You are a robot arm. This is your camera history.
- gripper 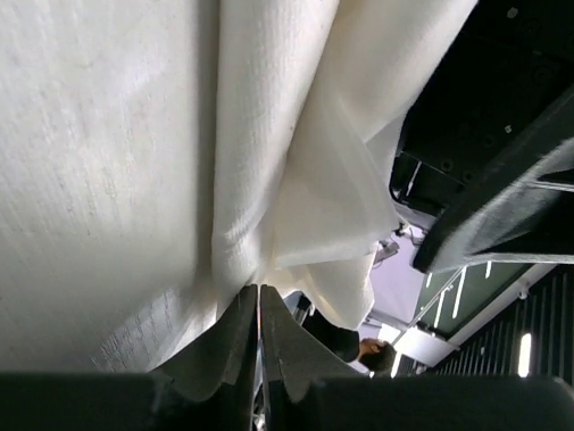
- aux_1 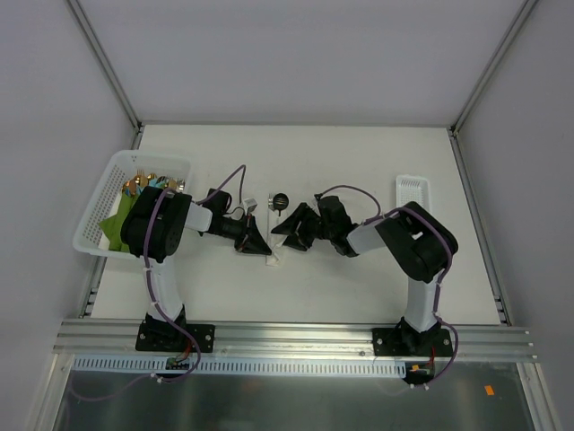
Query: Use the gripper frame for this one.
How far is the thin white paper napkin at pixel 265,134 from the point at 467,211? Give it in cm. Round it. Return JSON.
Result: {"answer_cm": 6}
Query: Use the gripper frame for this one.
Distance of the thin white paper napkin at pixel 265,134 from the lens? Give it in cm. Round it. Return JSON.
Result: {"answer_cm": 10}
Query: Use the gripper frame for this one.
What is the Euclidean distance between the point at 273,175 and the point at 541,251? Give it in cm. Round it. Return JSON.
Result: {"answer_cm": 9}
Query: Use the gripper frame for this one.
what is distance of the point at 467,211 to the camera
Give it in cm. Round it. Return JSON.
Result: {"answer_cm": 12}
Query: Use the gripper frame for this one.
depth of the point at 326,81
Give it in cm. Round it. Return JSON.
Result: {"answer_cm": 12}
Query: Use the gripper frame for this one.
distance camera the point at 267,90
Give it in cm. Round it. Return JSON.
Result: {"answer_cm": 10}
